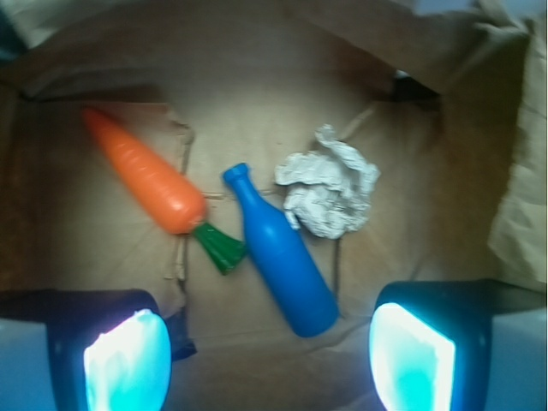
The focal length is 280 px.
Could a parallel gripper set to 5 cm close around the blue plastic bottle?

yes

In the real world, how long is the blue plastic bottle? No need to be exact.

Maybe 11 cm.

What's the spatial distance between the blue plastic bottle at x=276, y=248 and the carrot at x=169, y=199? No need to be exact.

Approximately 6 cm.

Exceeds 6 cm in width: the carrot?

no

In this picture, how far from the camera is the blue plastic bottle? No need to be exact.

Depth: 16 cm.

